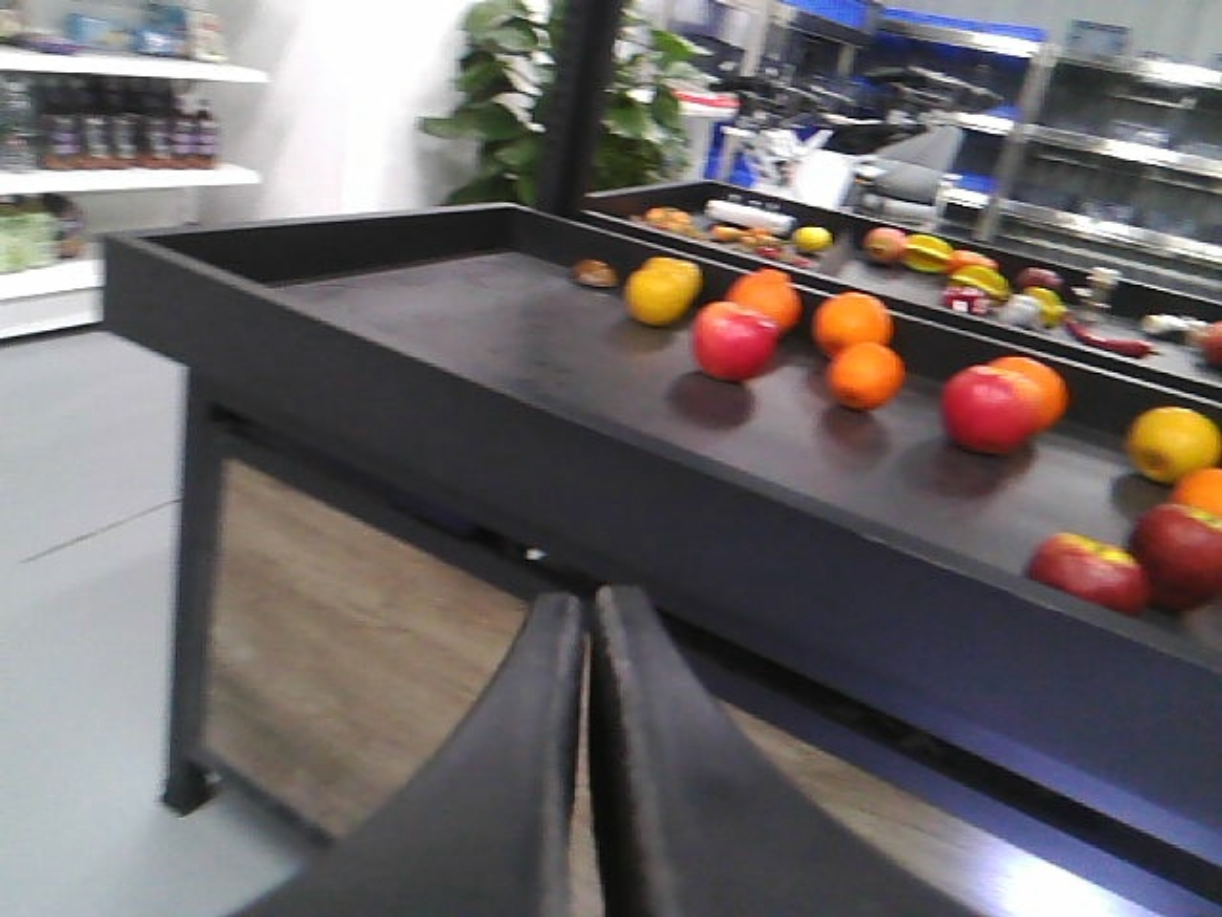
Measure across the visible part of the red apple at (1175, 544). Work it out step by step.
Actual size ≈ 8.2 cm
Endpoints: (1175, 505), (1175, 610)
Apparent size = 610 - 505 = 105 px
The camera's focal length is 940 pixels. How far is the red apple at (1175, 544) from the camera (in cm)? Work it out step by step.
Depth = focal length · actual size / apparent size = 940 · 8.2 / 105 = 73.4 cm
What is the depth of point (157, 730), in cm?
134.5
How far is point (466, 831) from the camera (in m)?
0.068
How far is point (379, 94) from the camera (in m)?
2.920
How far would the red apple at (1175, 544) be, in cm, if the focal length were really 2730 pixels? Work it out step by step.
Depth = focal length · actual size / apparent size = 2730 · 8.2 / 105 = 213.2 cm
